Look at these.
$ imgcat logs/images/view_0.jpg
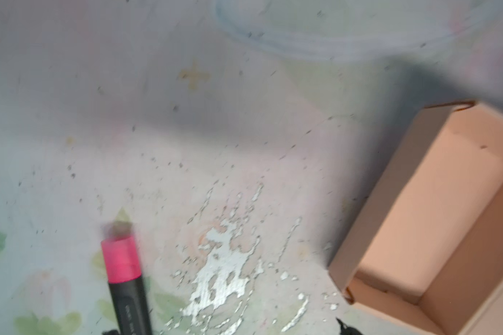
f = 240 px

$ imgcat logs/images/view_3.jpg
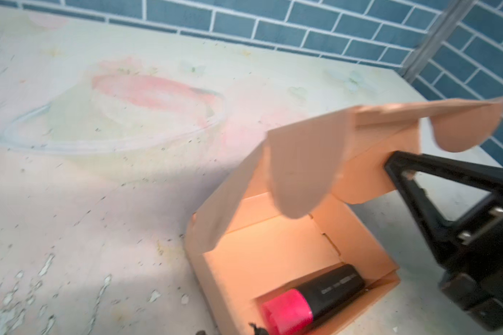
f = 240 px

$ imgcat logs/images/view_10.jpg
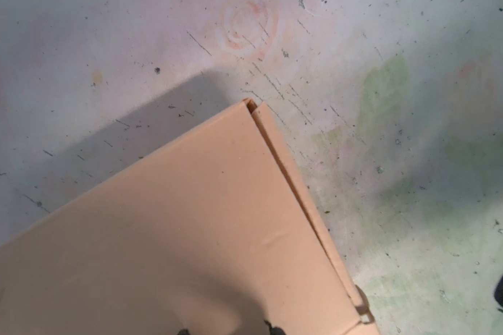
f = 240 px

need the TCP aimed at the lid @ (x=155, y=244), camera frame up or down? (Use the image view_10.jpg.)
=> Up.
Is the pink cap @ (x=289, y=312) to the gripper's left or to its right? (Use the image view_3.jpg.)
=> Right.
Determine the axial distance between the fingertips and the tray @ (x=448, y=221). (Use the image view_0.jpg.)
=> 0.13 metres.
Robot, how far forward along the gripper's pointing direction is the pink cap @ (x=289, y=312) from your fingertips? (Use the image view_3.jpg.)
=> 0.07 metres.
